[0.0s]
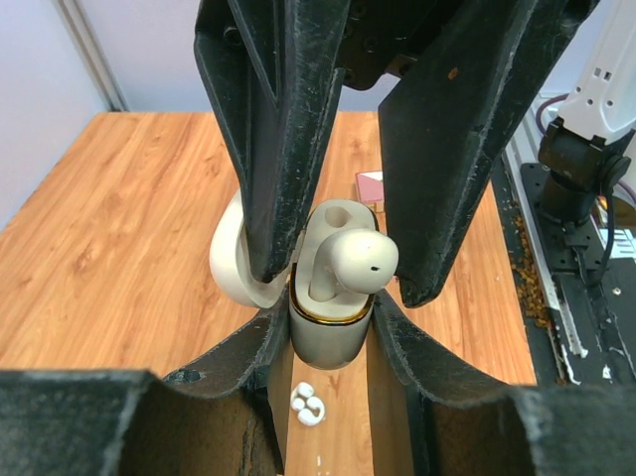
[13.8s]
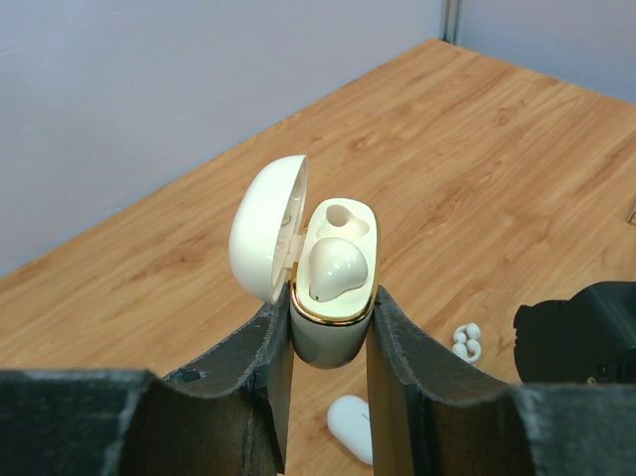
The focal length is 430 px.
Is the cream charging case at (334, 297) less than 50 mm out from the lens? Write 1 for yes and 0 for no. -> 0
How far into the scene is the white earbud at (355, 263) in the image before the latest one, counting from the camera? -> Roughly 92 mm.
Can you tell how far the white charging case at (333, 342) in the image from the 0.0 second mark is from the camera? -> Roughly 110 mm.
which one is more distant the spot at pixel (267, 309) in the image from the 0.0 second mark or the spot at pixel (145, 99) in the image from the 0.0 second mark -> The spot at pixel (145, 99) in the image from the 0.0 second mark.
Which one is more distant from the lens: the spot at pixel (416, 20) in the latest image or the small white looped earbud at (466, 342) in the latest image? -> The spot at pixel (416, 20) in the latest image.
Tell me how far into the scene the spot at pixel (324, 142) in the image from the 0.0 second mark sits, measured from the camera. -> Roughly 89 mm.
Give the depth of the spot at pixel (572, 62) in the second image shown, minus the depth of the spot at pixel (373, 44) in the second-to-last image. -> 620 mm.
